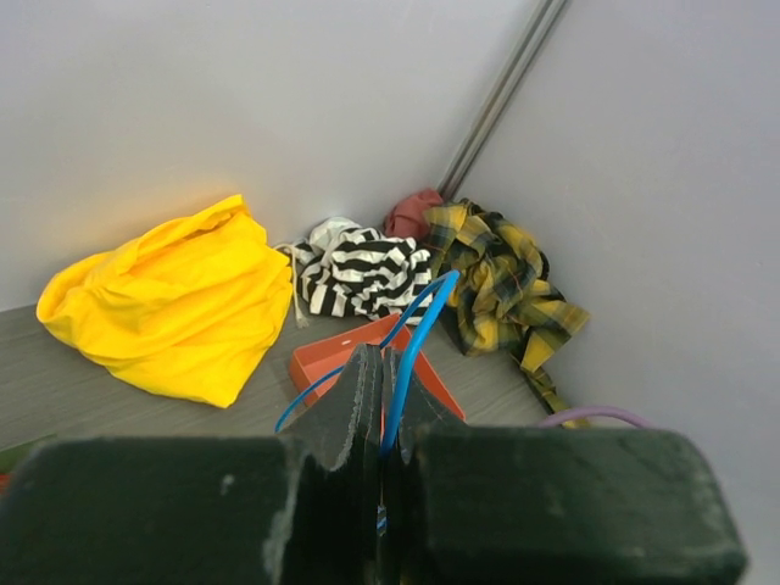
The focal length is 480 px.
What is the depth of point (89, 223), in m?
0.58
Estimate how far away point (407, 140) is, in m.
0.78
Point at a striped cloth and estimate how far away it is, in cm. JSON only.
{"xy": [358, 271], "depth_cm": 76.1}
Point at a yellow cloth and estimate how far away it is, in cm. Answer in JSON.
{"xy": [179, 310], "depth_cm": 61.5}
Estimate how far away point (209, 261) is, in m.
0.63
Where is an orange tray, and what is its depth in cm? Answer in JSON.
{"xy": [312, 360], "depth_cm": 71.3}
